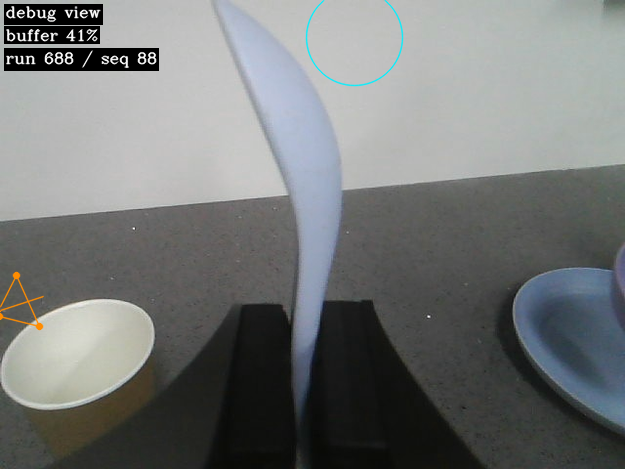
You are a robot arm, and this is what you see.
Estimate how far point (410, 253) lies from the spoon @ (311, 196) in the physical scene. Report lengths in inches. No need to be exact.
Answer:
approximately 21 inches
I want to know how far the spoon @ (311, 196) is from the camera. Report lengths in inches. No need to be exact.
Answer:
approximately 4 inches
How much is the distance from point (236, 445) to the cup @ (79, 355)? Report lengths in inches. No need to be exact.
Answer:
approximately 13 inches
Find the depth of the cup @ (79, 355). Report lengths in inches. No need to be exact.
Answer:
approximately 14 inches
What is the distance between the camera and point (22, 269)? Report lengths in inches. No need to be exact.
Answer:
approximately 23 inches
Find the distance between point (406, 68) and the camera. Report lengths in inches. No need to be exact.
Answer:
approximately 27 inches
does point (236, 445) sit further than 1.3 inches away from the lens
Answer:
yes
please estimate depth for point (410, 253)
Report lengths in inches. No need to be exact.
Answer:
approximately 24 inches
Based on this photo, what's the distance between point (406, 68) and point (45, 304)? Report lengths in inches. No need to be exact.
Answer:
approximately 22 inches
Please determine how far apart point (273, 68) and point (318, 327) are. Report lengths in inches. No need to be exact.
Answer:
approximately 2 inches
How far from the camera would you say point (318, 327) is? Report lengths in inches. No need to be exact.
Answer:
approximately 4 inches
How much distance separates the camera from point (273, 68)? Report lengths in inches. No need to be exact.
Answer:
approximately 4 inches
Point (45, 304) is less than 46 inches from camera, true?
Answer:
yes
